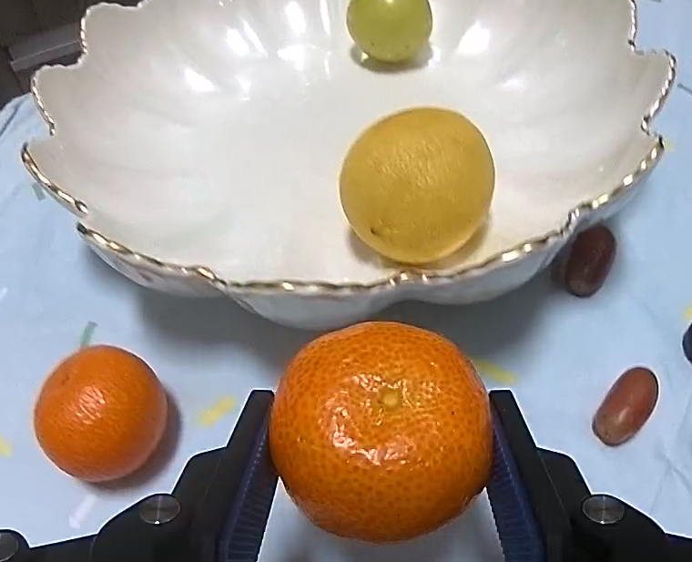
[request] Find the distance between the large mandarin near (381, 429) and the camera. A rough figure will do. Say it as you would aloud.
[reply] nine centimetres
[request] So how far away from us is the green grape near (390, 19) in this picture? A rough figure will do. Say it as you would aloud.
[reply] twenty-seven centimetres
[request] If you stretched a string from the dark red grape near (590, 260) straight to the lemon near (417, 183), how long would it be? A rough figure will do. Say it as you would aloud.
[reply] eight centimetres
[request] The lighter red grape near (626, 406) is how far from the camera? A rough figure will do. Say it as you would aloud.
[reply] seventeen centimetres
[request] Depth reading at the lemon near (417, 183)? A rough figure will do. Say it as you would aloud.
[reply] eighteen centimetres
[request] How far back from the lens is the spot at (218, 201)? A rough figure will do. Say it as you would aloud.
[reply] twenty-five centimetres
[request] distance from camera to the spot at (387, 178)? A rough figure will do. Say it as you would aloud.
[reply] eighteen centimetres
